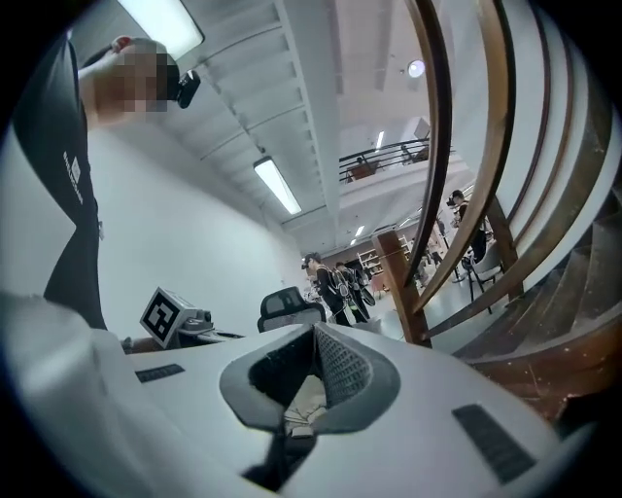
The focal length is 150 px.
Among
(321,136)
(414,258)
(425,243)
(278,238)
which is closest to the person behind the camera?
(425,243)

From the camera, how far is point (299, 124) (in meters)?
1.277

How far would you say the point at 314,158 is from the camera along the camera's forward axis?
1.824 meters

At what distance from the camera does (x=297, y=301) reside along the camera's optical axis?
41.49 inches

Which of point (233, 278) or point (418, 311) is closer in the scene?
point (418, 311)

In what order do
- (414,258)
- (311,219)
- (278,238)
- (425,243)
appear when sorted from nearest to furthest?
(425,243) < (414,258) < (278,238) < (311,219)

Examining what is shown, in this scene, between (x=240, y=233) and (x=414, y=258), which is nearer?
(x=414, y=258)

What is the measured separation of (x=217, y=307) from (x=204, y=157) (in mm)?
1522

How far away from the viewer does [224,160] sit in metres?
1.355

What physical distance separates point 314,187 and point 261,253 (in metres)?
1.478

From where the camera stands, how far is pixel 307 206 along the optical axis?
120.58 inches

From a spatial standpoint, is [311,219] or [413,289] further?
[311,219]

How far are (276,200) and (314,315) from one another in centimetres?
212.5

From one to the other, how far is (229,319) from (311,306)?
0.679 m

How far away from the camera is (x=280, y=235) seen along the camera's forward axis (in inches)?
117.48

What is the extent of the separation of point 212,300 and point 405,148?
5175mm

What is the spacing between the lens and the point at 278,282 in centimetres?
215.6

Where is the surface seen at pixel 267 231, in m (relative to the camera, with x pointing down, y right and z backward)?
(-0.336, -0.747, -2.402)

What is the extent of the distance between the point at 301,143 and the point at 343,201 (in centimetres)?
187.5

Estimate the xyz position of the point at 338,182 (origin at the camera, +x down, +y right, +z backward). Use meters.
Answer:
(-1.103, 0.425, -2.172)

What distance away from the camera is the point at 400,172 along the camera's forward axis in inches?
115.09

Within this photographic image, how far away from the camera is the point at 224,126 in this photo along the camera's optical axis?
1001 millimetres

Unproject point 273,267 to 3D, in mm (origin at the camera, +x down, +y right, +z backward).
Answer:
(248, -587, -2189)
